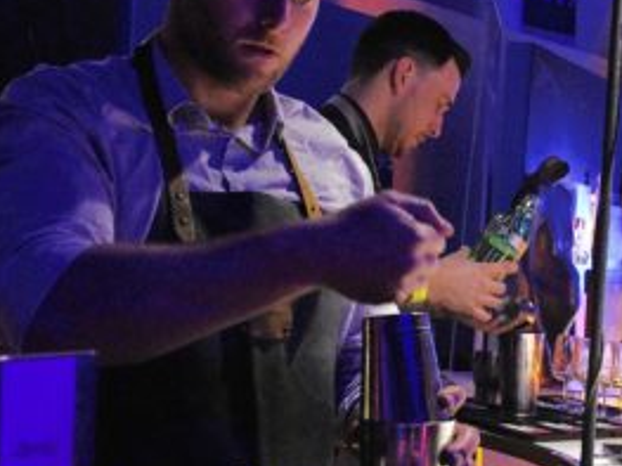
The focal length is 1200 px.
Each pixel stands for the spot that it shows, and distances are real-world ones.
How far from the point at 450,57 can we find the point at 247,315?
2300 millimetres

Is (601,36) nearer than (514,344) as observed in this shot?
No

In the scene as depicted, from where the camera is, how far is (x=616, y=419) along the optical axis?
3.00 metres

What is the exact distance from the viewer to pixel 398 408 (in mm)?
1272

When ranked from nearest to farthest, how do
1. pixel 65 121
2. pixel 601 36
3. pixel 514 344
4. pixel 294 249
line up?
1. pixel 294 249
2. pixel 65 121
3. pixel 514 344
4. pixel 601 36

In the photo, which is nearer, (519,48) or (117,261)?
(117,261)

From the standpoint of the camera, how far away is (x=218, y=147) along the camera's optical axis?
2.00m

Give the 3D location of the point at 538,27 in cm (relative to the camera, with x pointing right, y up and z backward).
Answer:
(290, 262, -1538)

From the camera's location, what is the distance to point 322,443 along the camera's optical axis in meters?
1.99

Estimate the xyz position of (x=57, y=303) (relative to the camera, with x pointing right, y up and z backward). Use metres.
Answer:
(-0.33, -0.09, -1.59)

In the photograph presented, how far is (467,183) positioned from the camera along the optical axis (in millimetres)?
4885

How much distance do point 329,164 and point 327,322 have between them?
1.15 feet

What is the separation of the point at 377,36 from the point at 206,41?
171 cm

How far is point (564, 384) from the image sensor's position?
390 cm

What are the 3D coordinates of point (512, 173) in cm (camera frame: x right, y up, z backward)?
(83, 24, -497)

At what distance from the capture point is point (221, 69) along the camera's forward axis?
1975 mm

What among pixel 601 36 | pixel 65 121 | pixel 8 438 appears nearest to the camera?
pixel 8 438

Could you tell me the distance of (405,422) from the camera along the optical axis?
1257 mm

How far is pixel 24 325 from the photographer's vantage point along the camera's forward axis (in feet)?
5.29

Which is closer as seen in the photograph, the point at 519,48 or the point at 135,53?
the point at 135,53

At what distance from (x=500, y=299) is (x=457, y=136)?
178cm

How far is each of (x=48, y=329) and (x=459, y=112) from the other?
11.6 feet

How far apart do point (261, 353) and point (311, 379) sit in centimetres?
11
